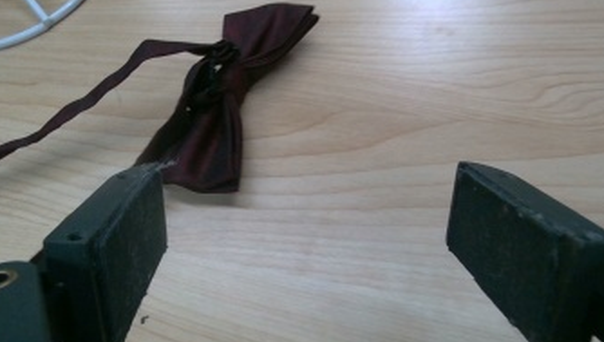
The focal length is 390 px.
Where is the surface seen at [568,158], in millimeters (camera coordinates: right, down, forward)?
(115, -6, 177)

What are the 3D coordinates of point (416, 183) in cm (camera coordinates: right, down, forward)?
(5.0, 0.6, 17.7)

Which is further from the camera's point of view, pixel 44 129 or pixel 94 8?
pixel 94 8

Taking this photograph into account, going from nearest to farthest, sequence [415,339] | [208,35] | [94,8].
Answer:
1. [415,339]
2. [208,35]
3. [94,8]

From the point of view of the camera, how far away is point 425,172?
17.9cm

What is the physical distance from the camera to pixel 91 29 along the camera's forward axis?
0.252 metres

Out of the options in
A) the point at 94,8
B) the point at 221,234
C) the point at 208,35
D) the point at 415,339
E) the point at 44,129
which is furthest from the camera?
the point at 94,8

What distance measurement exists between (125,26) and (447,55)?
19.9 cm

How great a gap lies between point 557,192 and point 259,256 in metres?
0.127

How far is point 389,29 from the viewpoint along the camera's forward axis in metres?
0.225

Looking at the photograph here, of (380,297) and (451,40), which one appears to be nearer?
(380,297)

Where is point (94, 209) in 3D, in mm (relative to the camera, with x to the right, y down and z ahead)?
(-40, 7, 74)

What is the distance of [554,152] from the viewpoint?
17.9 centimetres

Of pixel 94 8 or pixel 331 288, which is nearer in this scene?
pixel 331 288

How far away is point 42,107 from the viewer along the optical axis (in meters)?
0.221

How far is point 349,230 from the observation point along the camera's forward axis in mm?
169

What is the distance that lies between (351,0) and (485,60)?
8.6 centimetres

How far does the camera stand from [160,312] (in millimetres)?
158

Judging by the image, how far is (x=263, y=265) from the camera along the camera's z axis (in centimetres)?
16.5

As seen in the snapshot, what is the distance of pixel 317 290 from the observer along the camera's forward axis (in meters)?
0.158

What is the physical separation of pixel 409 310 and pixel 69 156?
182mm

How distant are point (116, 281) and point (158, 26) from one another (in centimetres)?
21.8

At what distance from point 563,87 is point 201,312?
0.643ft
